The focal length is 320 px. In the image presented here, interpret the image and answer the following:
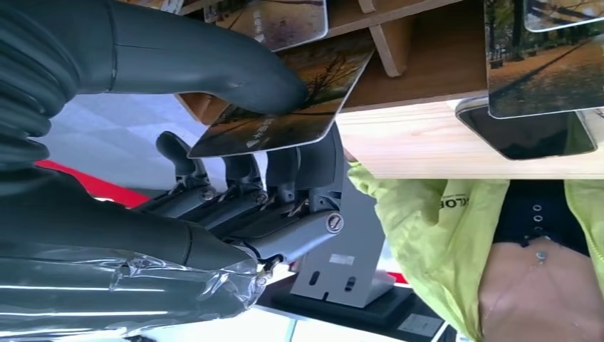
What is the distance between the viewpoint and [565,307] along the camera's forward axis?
0.428 metres

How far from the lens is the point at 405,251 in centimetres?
58.6

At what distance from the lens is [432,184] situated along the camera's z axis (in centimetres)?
58.9

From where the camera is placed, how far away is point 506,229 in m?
0.492

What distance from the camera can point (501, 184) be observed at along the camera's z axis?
1.670 ft

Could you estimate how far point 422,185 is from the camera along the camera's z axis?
590 mm

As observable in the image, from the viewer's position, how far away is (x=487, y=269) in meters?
0.487

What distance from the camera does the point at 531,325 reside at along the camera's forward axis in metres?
0.438

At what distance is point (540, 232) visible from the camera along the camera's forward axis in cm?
46.9
